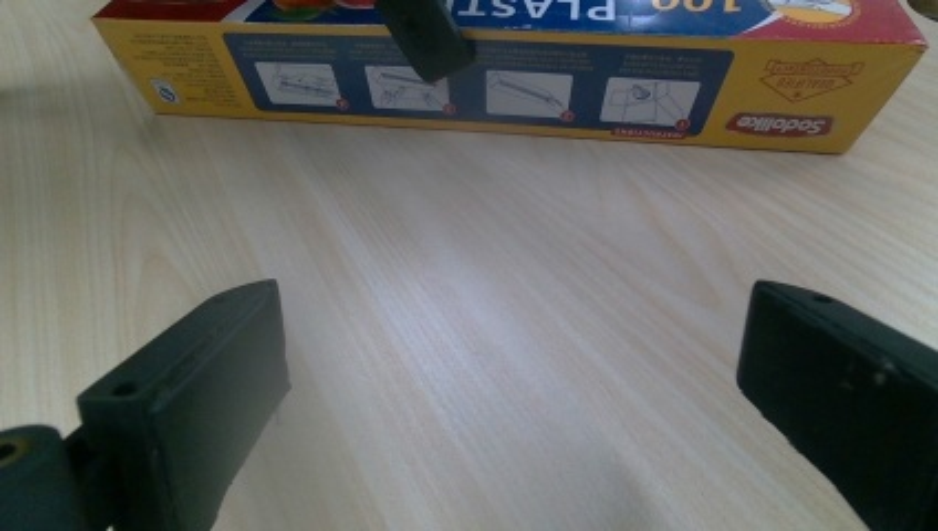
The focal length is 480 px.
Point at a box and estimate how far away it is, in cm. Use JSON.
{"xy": [773, 74], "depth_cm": 18.9}
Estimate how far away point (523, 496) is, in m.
0.137
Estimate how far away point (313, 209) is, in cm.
20.8
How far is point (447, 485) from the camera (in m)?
0.139
